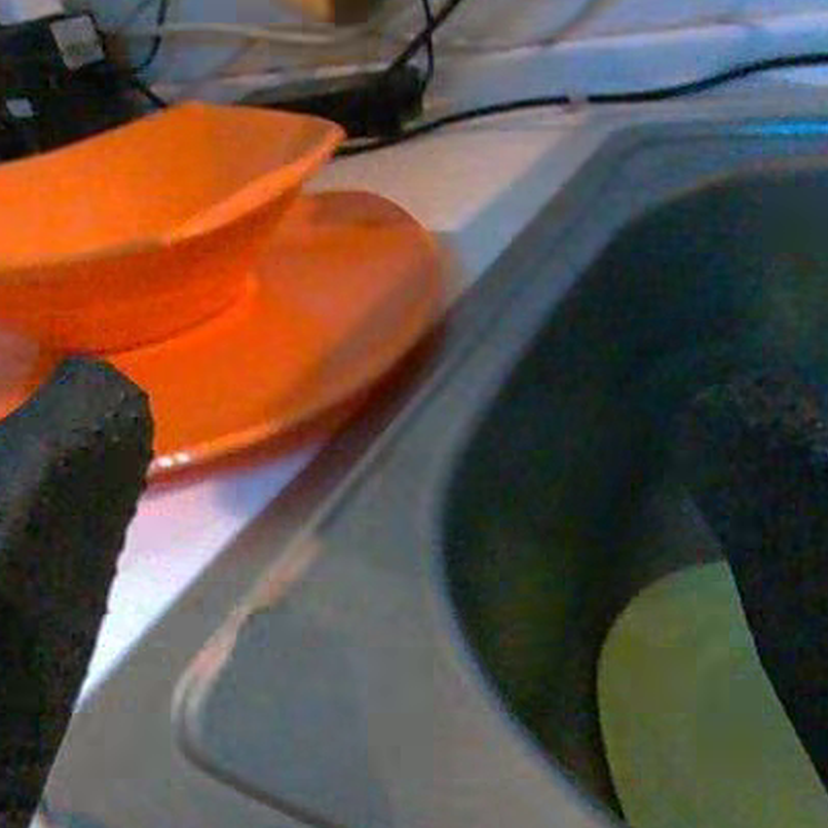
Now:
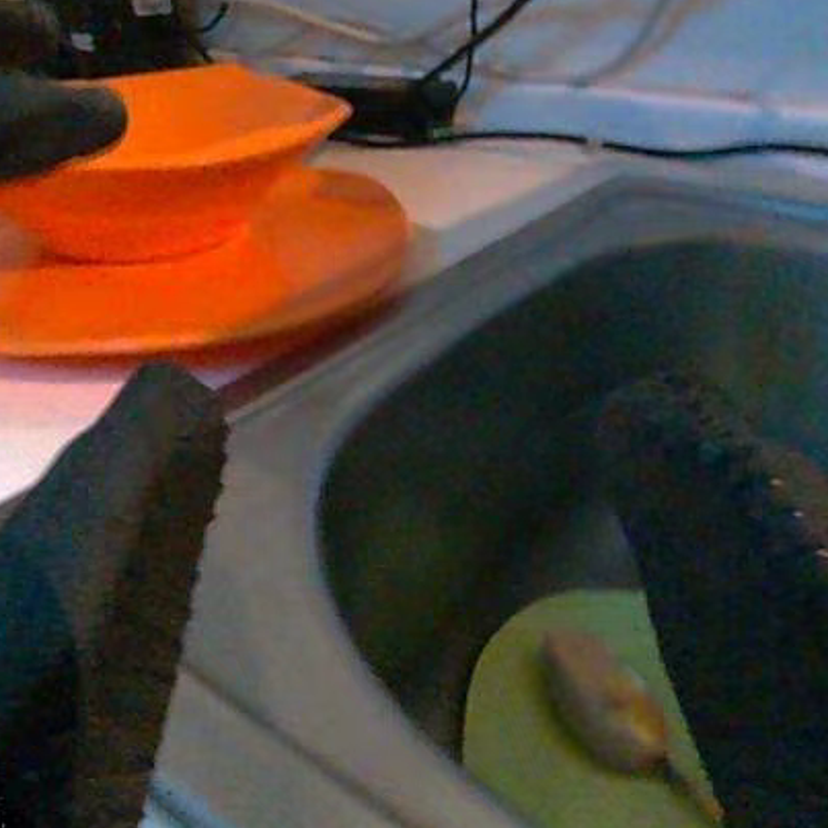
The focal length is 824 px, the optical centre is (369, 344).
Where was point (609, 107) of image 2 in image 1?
[585, 60]
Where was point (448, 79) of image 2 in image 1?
[413, 66]
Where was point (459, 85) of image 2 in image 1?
[423, 70]
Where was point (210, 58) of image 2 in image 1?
[159, 98]
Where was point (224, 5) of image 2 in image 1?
[157, 37]
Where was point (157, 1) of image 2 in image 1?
[86, 49]
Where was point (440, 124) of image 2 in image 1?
[412, 114]
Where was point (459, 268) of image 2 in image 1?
[493, 271]
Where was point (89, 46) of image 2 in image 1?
[29, 111]
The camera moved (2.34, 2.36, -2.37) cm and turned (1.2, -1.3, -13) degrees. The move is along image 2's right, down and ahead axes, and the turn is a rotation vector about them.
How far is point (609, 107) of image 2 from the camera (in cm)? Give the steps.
Match in image 1: (585, 60)
Lens distortion: small
Corrected for the turn = (585, 60) rotated by (-1.2, 1.3, 13) degrees = (660, 135)
Parallax in x = 660 − 609 = 51 px
Pixels from centre = 660 − 369 = 291 px
Depth = (focal length × move right − pixels from centre × move ahead) ÷ parallax = (824 × 2.34 − 291 × (-2.37)) ÷ 51 = (1928.16 − (-689.67)) ÷ 51 = 2617.83 ÷ 51 = 51.3 cm
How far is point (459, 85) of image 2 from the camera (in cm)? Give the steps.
Match in image 1: (423, 70)
Lens distortion: small
Corrected for the turn = (423, 70) rotated by (-1.2, 1.3, 13) degrees = (499, 109)
Parallax in x = 499 − 459 = 40 px
Pixels from centre = 499 − 369 = 130 px
Depth = (focal length × move right − pixels from centre × move ahead) ÷ parallax = (824 × 2.34 − 130 × (-2.37)) ÷ 40 = (1928.16 − (-308.1)) ÷ 40 = 2236.26 ÷ 40 = 55.9 cm
